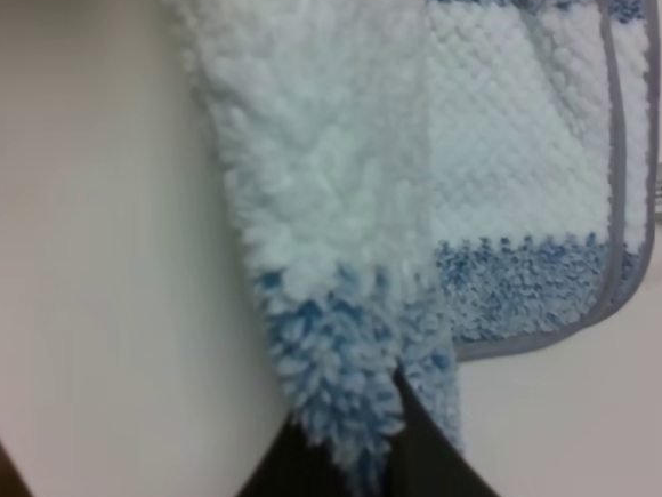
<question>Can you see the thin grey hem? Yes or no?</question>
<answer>yes</answer>
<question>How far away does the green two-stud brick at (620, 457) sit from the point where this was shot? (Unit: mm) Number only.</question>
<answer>not visible</answer>
